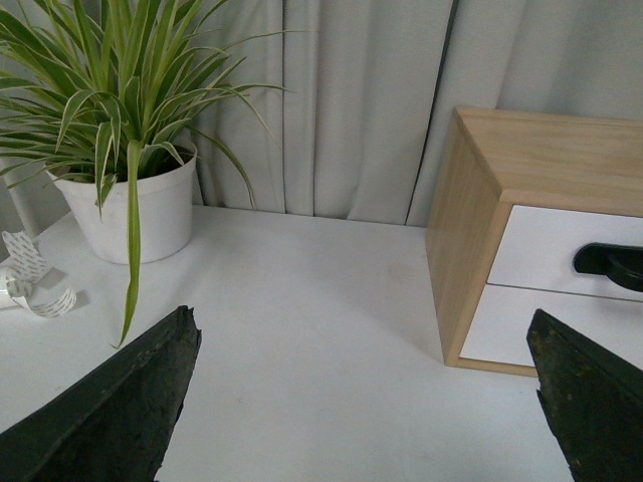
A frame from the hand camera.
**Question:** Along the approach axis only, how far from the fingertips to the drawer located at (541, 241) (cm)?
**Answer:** 21.0 cm.

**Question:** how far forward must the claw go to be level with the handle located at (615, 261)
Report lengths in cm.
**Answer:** 18.9 cm.

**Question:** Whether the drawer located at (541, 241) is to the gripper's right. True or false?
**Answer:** True.

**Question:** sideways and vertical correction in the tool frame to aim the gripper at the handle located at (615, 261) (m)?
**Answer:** 0.224 m right; 0.099 m down.

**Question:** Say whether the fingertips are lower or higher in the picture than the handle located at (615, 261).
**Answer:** Lower.

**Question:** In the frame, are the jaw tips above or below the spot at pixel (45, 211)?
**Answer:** Below.

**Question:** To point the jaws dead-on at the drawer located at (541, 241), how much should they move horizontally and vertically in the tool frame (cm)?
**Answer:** 17.3 cm right; 9.2 cm down.

